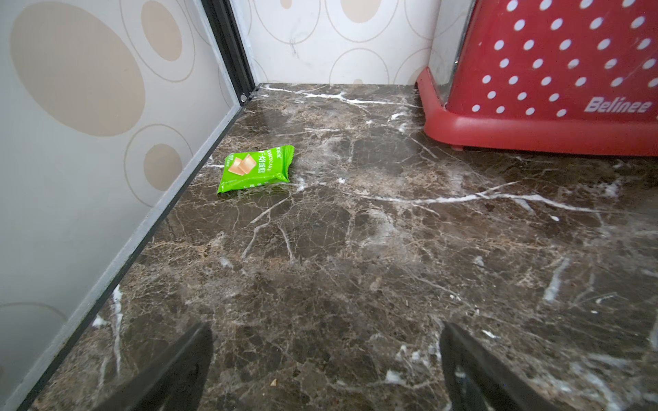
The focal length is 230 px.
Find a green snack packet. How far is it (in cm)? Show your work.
Pixel: (256, 168)
Edges: (222, 174), (291, 163)
Span in pixels = sqrt((291 - 222)^2 + (174 - 163)^2) = 70 px
True span ≈ 7.7 cm
Depth = focal length * true span / span in pixels = 230 * 7.7 / 70 = 25.3 cm
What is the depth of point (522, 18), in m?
0.17
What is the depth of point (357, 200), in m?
0.23
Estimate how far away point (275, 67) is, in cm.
41.5
